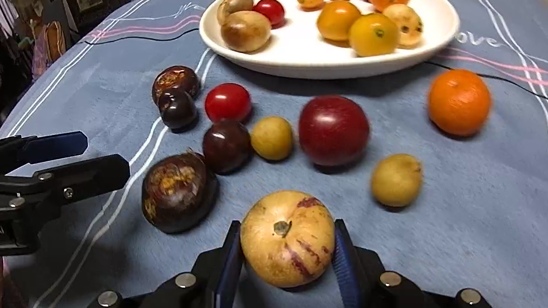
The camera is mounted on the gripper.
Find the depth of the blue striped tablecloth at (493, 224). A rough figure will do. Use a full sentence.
The camera is separated from the blue striped tablecloth by 11 centimeters.
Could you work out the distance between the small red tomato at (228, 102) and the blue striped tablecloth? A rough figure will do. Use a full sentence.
The 3D distance between the small red tomato and the blue striped tablecloth comes to 18 centimeters.
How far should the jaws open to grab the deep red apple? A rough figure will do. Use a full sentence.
The breadth of the deep red apple is about 4 centimeters.
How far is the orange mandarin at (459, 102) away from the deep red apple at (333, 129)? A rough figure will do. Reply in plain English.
Straight-line distance, the orange mandarin to the deep red apple: 8 centimeters.
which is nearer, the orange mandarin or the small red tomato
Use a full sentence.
Looking at the orange mandarin and the small red tomato, what sits nearer the lens is the orange mandarin.
